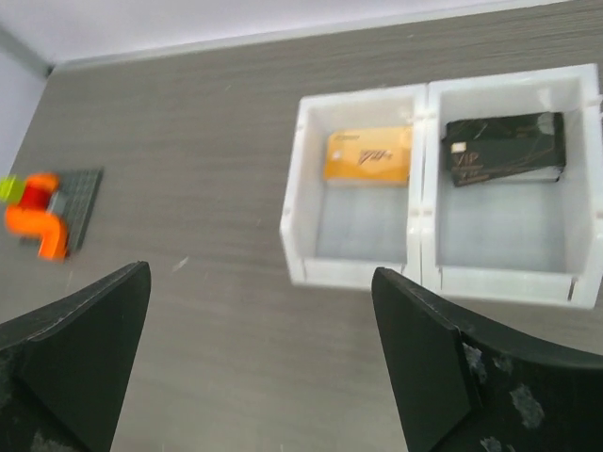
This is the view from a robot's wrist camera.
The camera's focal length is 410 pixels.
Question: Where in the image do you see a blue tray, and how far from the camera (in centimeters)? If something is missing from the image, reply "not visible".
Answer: not visible

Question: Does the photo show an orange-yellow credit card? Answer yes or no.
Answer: yes

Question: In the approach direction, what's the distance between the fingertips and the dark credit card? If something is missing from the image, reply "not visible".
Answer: 20.3 cm

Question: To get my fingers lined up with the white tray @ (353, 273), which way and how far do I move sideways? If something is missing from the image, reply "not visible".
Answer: right: 8.3 cm

